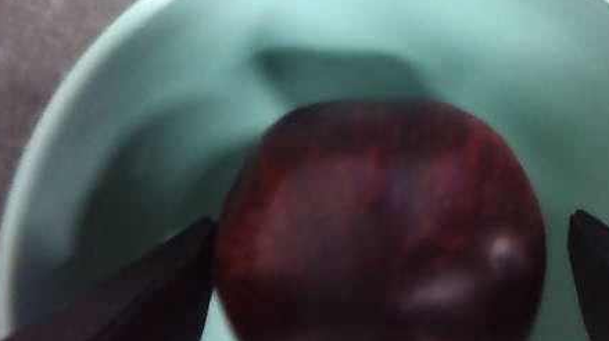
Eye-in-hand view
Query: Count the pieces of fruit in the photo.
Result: There is one piece of fruit.
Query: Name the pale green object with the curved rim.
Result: a bowl
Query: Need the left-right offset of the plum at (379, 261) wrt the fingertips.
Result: left by 0.3cm
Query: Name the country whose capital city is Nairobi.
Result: Nairobi is the capital of Kenya.
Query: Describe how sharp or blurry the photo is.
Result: The photo is blurry and lacks fine detail.
